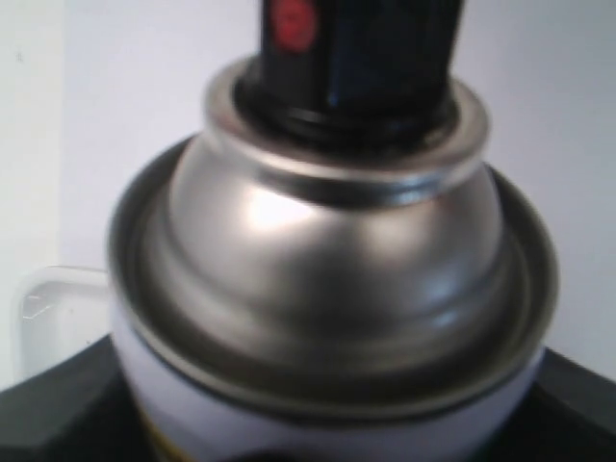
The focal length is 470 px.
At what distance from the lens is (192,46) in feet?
0.586

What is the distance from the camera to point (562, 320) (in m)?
0.167

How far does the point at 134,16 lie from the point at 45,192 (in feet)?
0.284

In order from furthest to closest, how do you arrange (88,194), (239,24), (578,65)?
1. (88,194)
2. (239,24)
3. (578,65)

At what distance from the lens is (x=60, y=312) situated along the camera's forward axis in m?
0.220

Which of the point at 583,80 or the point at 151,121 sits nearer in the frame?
the point at 583,80

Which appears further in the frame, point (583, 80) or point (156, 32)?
point (156, 32)

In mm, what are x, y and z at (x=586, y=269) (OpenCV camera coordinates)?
(94, 20, 161)

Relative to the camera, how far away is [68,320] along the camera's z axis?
22.0cm

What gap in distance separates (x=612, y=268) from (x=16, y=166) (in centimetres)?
23.8

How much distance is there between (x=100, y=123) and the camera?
19.5 centimetres

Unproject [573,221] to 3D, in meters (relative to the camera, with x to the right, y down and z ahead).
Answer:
(0.089, 0.004, 0.159)

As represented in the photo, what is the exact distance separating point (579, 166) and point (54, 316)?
22.5 cm

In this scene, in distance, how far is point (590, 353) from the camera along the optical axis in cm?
16.7

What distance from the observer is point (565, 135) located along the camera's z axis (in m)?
0.154

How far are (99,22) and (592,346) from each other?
0.217 metres

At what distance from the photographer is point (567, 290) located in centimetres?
16.4
